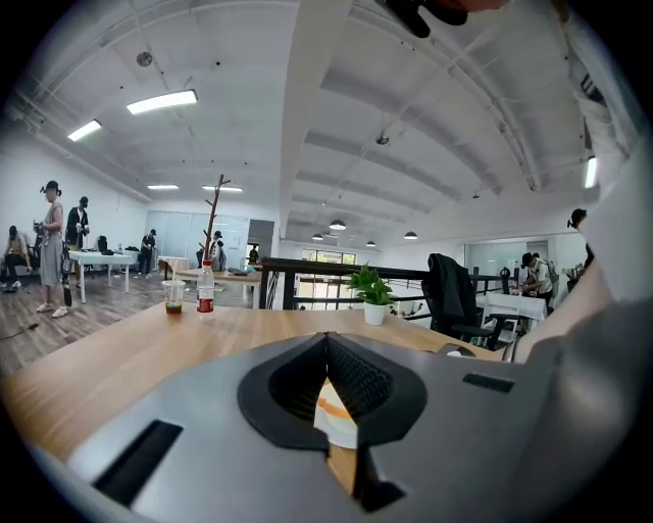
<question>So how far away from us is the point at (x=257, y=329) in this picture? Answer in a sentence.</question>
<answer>The depth of the point at (x=257, y=329) is 20.2 inches.</answer>
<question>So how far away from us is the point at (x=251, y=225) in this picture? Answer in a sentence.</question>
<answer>The depth of the point at (x=251, y=225) is 206.0 inches.</answer>
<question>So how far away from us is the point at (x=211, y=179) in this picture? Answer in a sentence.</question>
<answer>The depth of the point at (x=211, y=179) is 175.8 inches.</answer>
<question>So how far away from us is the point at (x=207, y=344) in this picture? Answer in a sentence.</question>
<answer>The depth of the point at (x=207, y=344) is 13.6 inches.</answer>
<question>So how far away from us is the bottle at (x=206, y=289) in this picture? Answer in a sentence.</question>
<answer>The depth of the bottle at (x=206, y=289) is 19.1 inches.</answer>
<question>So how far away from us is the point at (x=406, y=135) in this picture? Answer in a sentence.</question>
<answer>The depth of the point at (x=406, y=135) is 97.3 inches.</answer>
